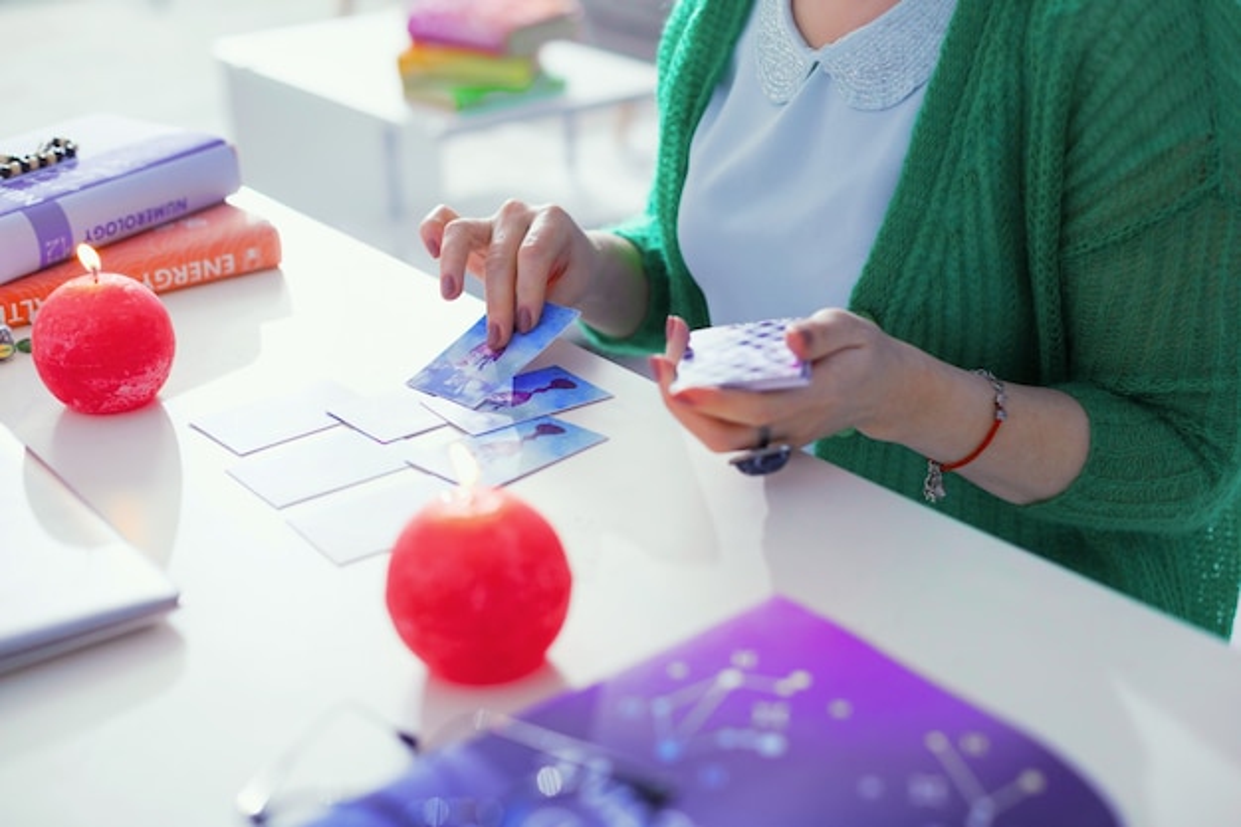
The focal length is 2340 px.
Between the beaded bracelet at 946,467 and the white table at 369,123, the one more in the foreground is the beaded bracelet.
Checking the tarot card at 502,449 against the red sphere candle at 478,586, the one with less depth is the red sphere candle.
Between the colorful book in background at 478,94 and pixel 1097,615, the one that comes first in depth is pixel 1097,615.
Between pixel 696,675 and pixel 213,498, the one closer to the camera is pixel 696,675.
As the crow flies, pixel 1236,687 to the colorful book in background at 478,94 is 159 cm.
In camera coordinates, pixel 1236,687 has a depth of 98 cm.
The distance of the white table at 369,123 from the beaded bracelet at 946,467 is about 154 cm.
